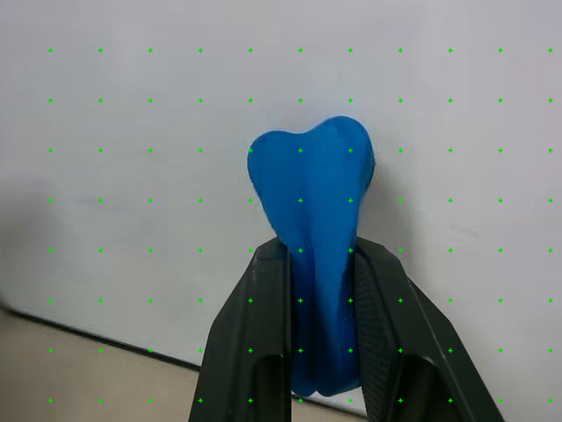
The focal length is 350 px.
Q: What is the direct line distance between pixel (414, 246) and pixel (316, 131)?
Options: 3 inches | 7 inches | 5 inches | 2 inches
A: 2 inches
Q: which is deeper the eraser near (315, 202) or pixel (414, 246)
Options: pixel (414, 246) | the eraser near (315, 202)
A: pixel (414, 246)
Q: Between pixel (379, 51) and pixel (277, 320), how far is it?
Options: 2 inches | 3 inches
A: 3 inches
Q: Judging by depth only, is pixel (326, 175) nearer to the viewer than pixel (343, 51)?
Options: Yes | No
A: Yes
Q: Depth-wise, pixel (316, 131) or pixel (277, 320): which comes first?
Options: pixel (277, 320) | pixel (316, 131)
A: pixel (277, 320)
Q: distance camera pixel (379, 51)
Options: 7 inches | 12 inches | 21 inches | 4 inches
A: 4 inches
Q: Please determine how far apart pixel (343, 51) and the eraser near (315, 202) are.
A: 2 inches
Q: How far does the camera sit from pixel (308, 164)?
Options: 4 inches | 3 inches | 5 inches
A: 4 inches
